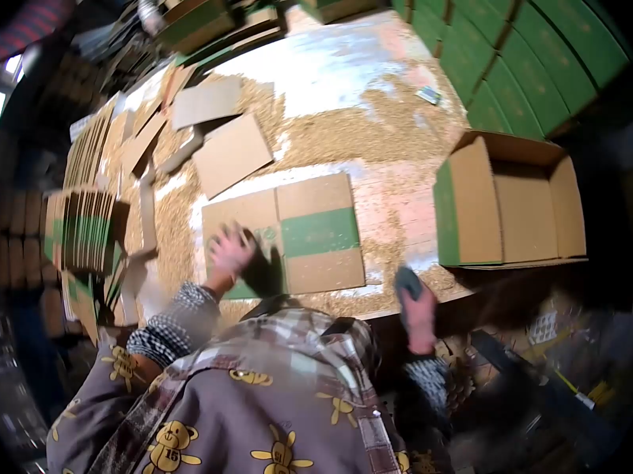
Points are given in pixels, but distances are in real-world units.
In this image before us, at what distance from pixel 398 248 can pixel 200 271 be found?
1.770 feet

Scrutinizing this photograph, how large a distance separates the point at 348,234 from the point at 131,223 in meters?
0.694

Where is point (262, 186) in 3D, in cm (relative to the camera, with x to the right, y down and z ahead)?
(-14.0, -13.0, 60.8)

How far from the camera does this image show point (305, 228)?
58.0cm

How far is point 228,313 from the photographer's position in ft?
1.988

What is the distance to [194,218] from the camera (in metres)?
0.658

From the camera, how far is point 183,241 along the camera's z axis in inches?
25.61

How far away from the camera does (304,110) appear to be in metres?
0.604

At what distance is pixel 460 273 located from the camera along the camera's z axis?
0.495 metres

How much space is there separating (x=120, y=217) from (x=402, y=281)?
0.857 metres

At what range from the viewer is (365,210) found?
1.823 ft

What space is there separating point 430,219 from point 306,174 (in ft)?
1.048

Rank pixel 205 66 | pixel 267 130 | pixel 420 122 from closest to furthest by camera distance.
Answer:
pixel 420 122, pixel 267 130, pixel 205 66

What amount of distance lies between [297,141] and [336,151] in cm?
11.0

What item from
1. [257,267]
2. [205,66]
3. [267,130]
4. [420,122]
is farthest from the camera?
[257,267]

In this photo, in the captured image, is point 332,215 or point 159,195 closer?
point 332,215

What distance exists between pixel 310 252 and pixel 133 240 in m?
0.598

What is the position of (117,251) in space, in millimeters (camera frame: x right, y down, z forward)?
(-670, 48, 611)

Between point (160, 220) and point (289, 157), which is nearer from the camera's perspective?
point (289, 157)

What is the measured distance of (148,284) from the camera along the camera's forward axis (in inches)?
26.97

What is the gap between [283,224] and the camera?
1.945 feet

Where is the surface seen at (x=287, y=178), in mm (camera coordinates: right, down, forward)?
(-73, -148, 600)

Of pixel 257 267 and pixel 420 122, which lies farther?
pixel 257 267
